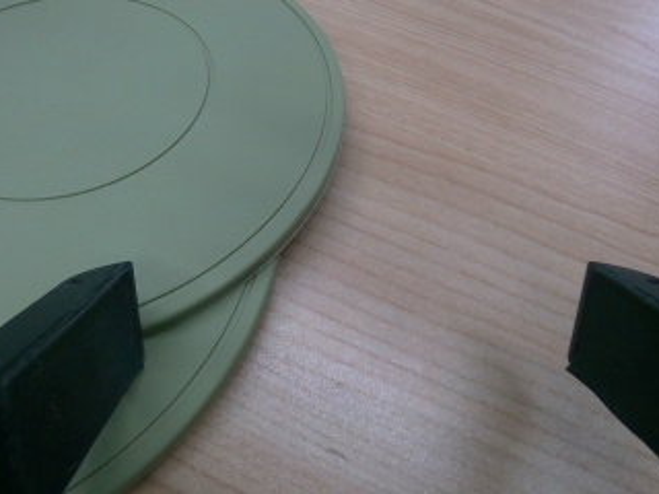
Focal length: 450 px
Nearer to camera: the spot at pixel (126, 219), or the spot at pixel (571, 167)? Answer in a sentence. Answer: Looking at the spot at pixel (126, 219) and the spot at pixel (571, 167), the camera sits closer to the spot at pixel (126, 219).
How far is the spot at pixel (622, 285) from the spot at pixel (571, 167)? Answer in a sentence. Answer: The spot at pixel (571, 167) lies at a distance from the spot at pixel (622, 285) of about 8cm.
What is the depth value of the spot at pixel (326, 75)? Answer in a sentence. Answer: From where the picture was taken, the spot at pixel (326, 75) is about 13cm away.
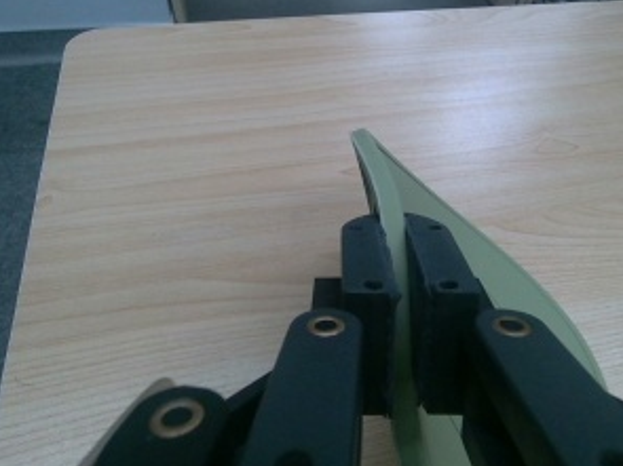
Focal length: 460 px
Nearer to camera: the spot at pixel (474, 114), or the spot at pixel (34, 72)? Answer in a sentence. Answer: Looking at the spot at pixel (474, 114) and the spot at pixel (34, 72), the camera sits closer to the spot at pixel (474, 114).
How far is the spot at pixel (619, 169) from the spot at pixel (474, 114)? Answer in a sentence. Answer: The spot at pixel (474, 114) lies at a distance from the spot at pixel (619, 169) of about 10cm.
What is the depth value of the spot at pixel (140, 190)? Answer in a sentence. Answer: From where the picture was taken, the spot at pixel (140, 190) is about 25cm away.
